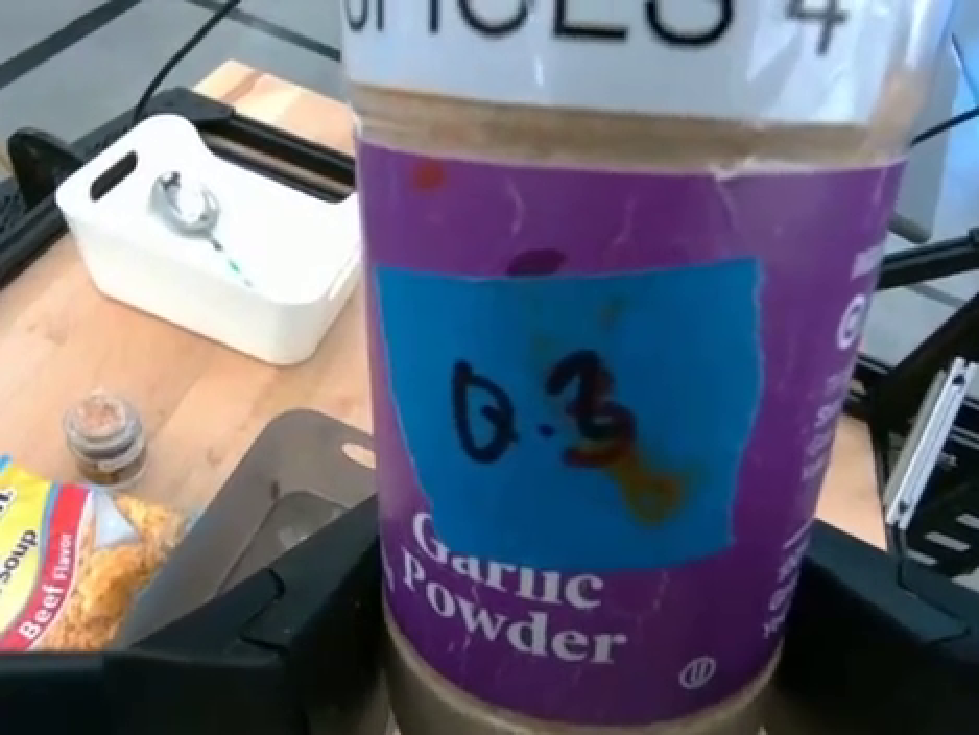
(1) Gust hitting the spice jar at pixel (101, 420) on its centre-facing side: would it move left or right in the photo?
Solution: Left
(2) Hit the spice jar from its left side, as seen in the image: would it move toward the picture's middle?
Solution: Yes
